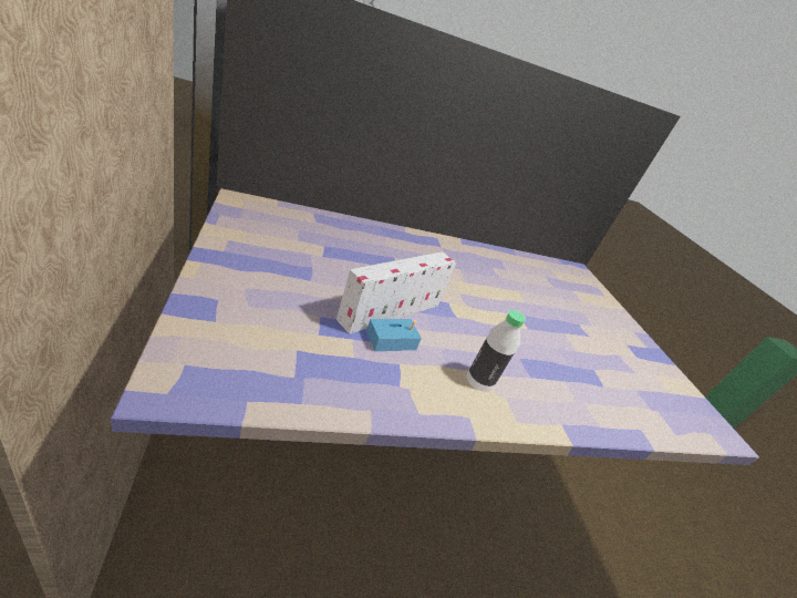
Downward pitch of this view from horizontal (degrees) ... 33°
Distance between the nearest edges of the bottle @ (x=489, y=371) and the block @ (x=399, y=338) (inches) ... 4.1 inches
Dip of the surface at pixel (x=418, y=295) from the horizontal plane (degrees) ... 90°
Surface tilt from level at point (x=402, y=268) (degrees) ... 2°
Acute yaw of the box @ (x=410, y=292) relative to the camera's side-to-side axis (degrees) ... 41°
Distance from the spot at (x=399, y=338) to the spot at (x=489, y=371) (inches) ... 6.7 inches
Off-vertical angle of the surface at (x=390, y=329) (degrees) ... 88°
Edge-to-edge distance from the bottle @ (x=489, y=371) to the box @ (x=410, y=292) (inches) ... 6.9 inches
